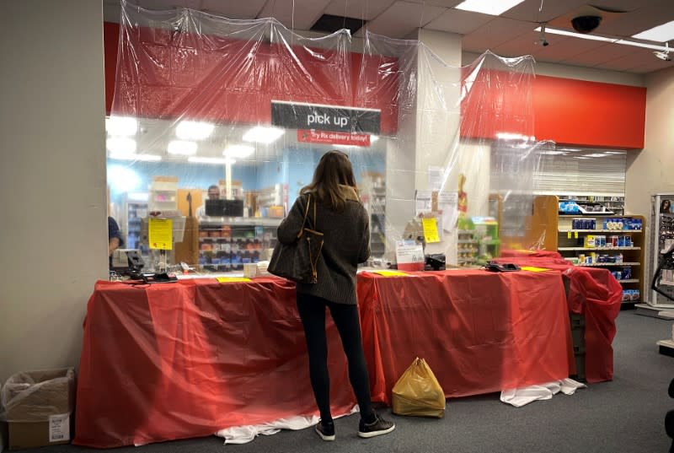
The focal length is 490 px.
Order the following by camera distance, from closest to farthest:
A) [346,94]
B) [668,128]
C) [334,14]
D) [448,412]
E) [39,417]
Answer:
1. [39,417]
2. [448,412]
3. [346,94]
4. [334,14]
5. [668,128]

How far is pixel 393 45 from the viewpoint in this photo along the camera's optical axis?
3.69 metres

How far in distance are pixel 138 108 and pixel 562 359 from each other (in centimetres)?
332

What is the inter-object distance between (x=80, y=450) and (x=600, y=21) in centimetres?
573

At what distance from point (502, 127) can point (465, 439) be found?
100 inches

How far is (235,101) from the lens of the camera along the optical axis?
127 inches

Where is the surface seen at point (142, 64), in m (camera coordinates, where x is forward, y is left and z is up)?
(2.97, 1.18, 0.98)

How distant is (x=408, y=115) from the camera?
3.74 metres

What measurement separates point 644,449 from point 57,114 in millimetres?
3645

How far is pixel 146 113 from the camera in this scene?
299cm

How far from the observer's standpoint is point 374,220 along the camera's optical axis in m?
3.65

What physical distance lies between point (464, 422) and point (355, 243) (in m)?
1.28

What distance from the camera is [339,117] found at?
11.5ft

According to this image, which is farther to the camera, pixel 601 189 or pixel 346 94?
pixel 601 189

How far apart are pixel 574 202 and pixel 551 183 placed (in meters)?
0.42

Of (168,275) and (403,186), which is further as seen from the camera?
(403,186)

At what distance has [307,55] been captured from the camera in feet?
11.1

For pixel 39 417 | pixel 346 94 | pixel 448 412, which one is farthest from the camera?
pixel 346 94

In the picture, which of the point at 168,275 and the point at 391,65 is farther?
the point at 391,65

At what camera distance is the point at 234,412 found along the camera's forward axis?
2701 millimetres

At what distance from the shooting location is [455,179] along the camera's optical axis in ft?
12.9

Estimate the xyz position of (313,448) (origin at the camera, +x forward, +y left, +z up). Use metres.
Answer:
(2.52, 0.12, -1.14)

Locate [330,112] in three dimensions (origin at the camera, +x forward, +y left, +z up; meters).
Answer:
(3.48, 0.04, 0.81)
